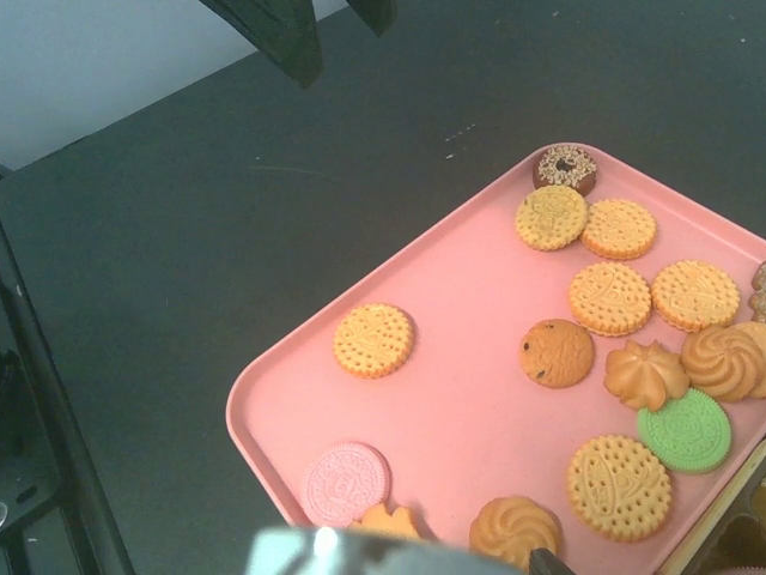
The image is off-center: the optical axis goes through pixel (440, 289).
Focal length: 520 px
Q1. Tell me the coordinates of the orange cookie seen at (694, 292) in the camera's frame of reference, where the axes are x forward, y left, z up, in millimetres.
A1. (295, -145, -2)

